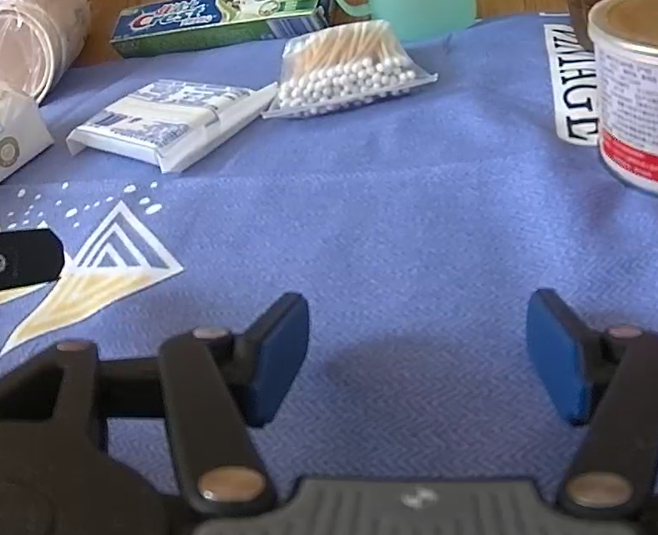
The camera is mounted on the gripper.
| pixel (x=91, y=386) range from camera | 0.08 m |
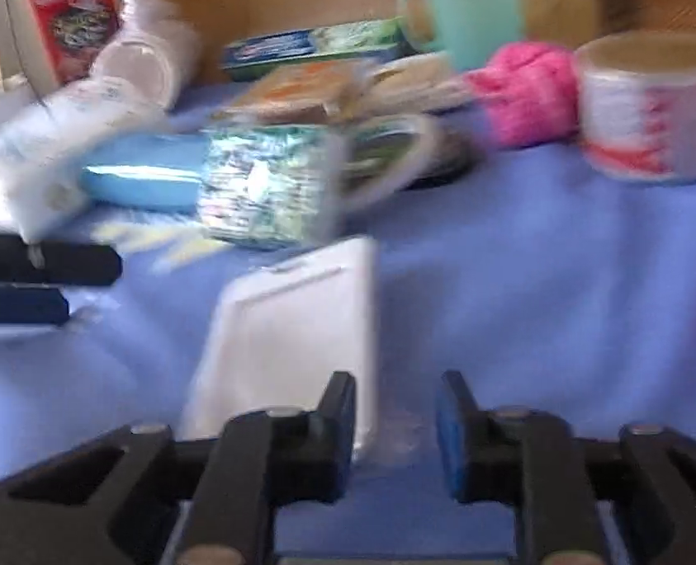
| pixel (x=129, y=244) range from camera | 0.34 m |
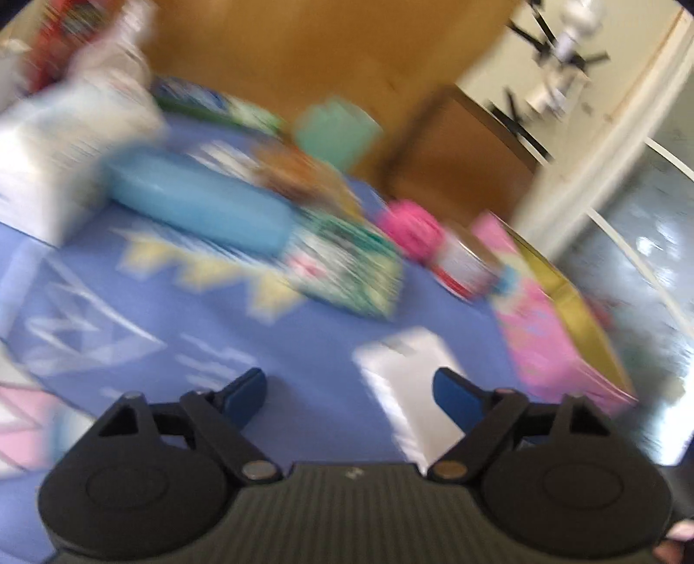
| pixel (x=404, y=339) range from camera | 0.24 m |
